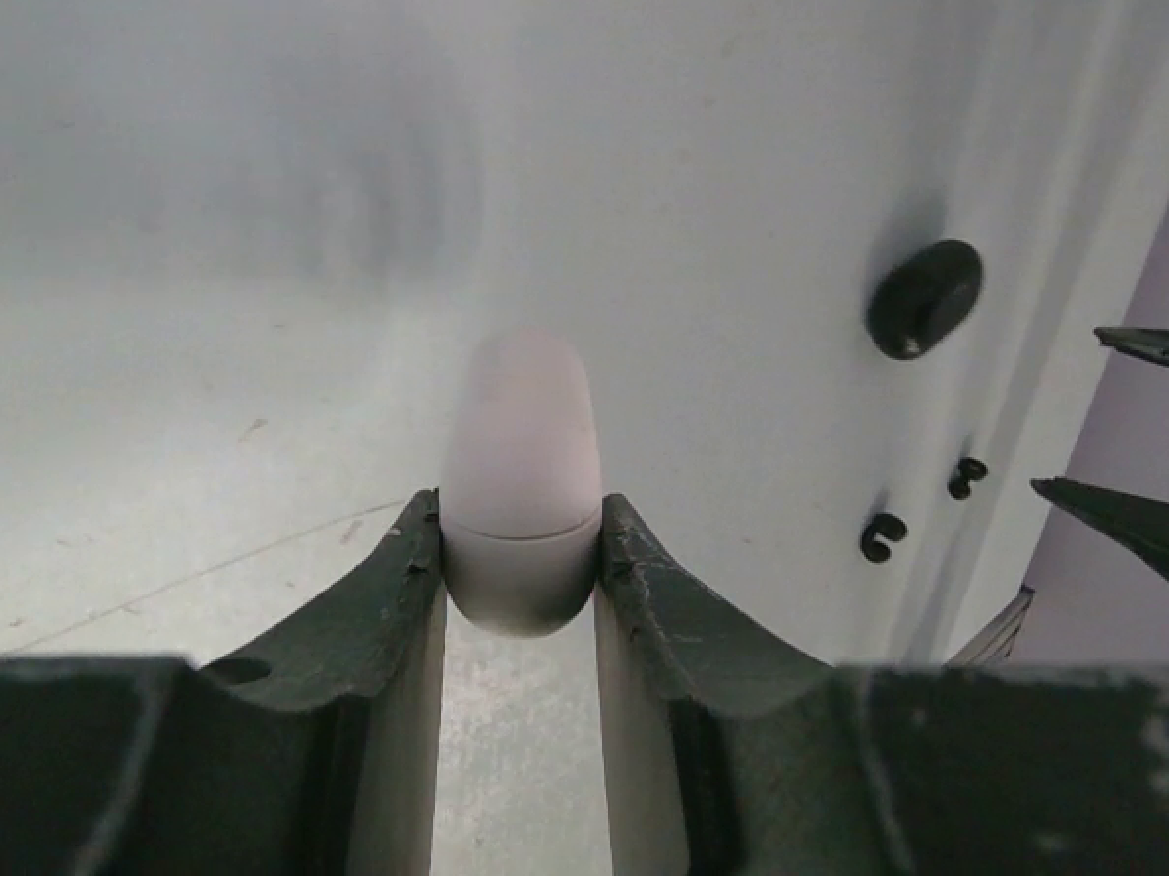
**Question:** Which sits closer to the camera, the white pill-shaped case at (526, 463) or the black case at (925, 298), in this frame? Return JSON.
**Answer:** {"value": "white pill-shaped case"}

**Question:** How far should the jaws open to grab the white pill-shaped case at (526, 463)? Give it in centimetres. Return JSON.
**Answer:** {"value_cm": 2.3}

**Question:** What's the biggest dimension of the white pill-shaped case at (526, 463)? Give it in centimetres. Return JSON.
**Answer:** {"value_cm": 4.9}

